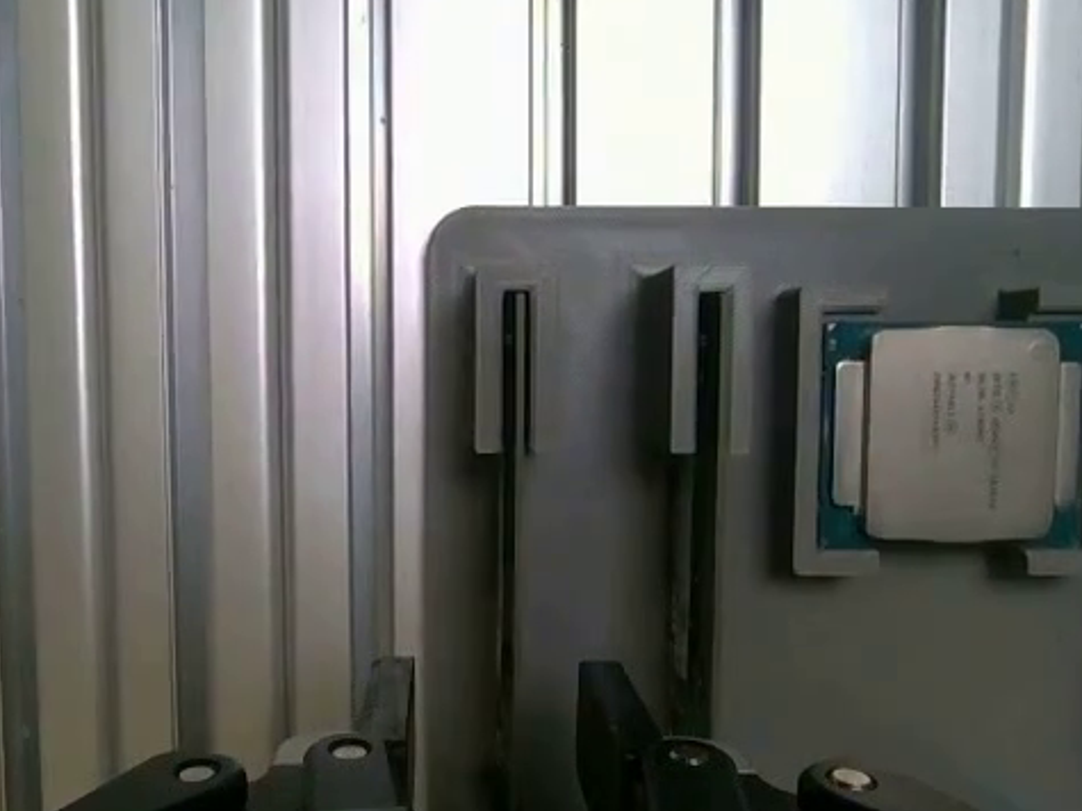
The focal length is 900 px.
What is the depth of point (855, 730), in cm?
19.2
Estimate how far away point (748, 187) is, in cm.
19.5
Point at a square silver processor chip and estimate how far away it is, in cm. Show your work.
Position in the image: (962, 397)
Edge pixels: (959, 541), (964, 327)
Apparent size = √((964 − 959)² + (541 − 327)²) = 214 px
Actual size ≈ 4.2 cm
Distance from the camera = focal length × actual size ÷ apparent size = 900 × 4.2 ÷ 214 = 17.7 cm
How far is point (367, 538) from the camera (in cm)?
19.9
